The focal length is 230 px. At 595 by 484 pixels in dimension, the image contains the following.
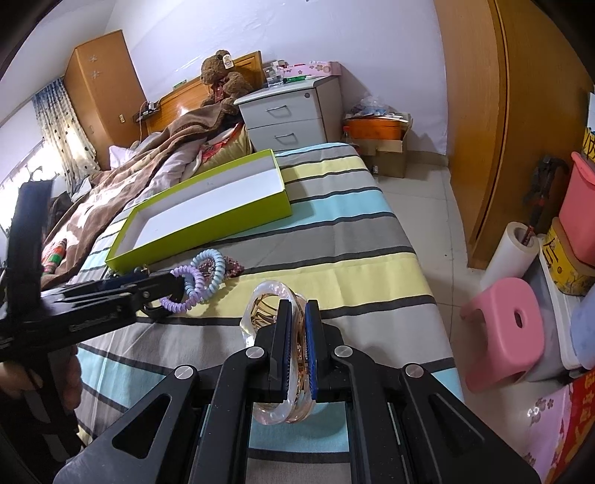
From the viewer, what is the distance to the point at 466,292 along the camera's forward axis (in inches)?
24.08

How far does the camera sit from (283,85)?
0.92 metres

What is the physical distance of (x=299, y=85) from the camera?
0.78m

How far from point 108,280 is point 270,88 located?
109.8 cm

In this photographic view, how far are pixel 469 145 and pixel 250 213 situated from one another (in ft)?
2.70

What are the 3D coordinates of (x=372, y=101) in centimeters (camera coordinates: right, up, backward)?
(41.8, 80.8, -100.4)

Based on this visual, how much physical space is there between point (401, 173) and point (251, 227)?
3.654 feet

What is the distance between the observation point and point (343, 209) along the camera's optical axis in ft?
0.80

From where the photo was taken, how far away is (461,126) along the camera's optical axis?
0.65 metres

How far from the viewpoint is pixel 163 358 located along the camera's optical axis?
163 mm

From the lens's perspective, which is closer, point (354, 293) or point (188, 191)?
point (354, 293)

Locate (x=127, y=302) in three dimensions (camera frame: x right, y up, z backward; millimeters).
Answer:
(-102, -32, -109)

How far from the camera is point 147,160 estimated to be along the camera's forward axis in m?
1.00

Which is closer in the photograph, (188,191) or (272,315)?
(272,315)

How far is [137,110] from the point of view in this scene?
1.54m

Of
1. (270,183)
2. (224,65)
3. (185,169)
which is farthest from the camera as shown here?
(224,65)

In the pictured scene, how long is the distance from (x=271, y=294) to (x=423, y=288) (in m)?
0.11
